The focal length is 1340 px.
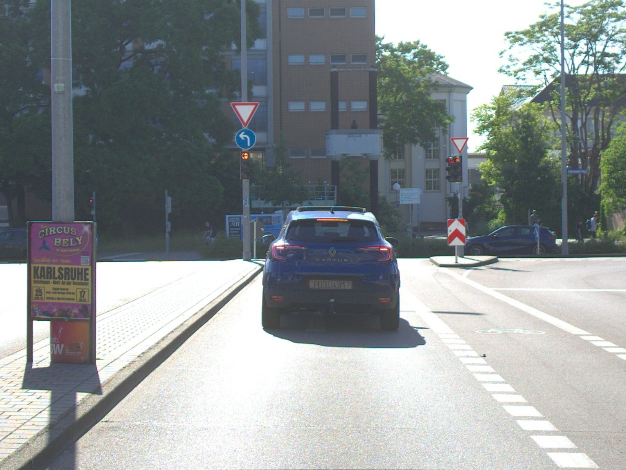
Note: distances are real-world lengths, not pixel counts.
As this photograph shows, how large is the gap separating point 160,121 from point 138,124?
236 centimetres

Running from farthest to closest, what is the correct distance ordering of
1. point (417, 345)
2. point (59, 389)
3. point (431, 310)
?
point (431, 310), point (417, 345), point (59, 389)

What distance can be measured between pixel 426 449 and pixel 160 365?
4.25 m

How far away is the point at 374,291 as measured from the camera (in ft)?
54.2

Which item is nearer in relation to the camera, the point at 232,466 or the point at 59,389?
the point at 232,466

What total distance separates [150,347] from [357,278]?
3.68 metres

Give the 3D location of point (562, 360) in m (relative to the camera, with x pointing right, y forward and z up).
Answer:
(2.66, 14.33, -1.34)

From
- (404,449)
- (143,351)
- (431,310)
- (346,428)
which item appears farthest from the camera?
(431,310)

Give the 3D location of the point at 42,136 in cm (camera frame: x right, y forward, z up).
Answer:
(-1482, 7369, 539)

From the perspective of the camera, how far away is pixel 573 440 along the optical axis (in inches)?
366

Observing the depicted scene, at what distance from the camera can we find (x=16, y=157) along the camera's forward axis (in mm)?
73539

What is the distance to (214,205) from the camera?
7859cm

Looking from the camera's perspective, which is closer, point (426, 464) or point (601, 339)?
point (426, 464)

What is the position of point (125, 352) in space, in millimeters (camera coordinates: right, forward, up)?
(-1870, 13401, -1160)

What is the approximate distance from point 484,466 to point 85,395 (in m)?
3.35

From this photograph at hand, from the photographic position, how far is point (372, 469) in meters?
8.14

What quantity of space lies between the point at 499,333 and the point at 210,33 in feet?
205

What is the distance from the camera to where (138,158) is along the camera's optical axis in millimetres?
76362

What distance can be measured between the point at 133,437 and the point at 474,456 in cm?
234

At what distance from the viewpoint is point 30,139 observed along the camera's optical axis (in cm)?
7368

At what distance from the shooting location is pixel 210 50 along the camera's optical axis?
3086 inches

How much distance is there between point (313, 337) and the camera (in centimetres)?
1647
